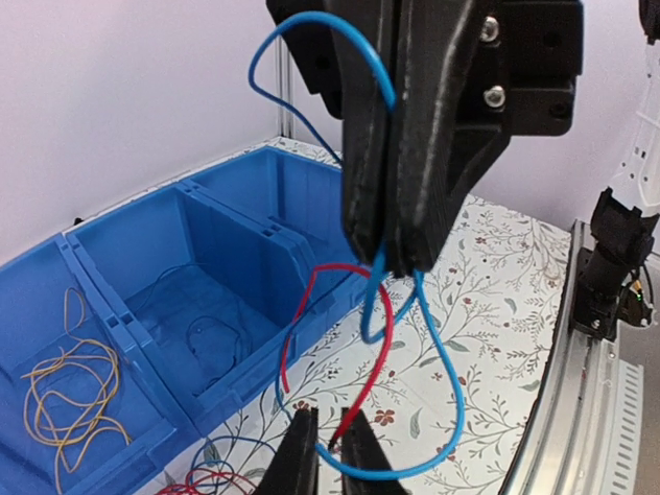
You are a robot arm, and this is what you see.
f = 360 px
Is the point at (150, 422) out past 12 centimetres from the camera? Yes.
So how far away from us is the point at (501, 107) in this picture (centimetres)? 9.1 centimetres.
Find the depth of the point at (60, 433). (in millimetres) 230 millimetres.
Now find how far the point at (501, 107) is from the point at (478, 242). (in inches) 17.8 inches.
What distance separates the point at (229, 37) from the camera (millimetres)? 663 millimetres.
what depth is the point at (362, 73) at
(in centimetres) 6.5 centimetres.
